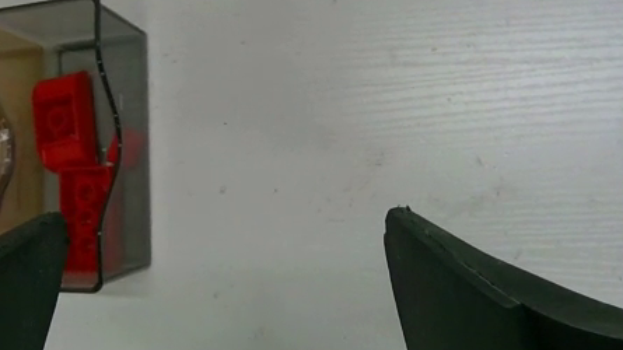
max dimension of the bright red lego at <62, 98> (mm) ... 57
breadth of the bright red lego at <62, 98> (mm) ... 37
